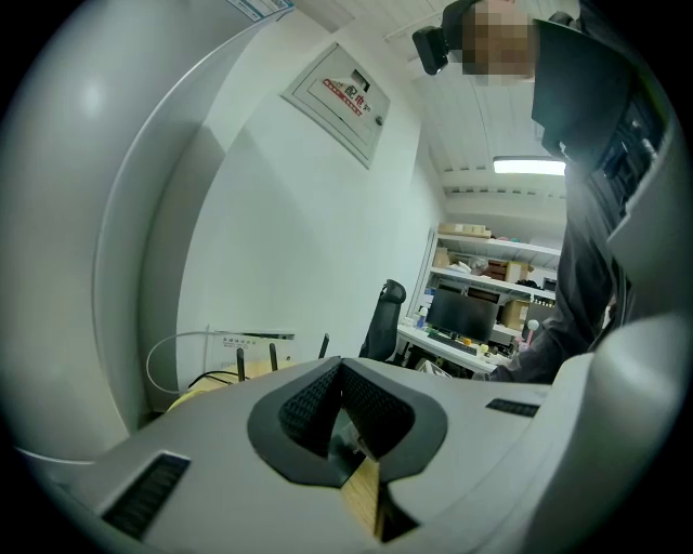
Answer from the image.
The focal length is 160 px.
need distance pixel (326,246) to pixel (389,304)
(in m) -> 0.829 metres.
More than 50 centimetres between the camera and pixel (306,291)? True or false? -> True.
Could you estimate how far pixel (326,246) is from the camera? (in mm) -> 640 millimetres.
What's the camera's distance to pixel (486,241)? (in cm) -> 147.6 centimetres.
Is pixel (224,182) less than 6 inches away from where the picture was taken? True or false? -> False.
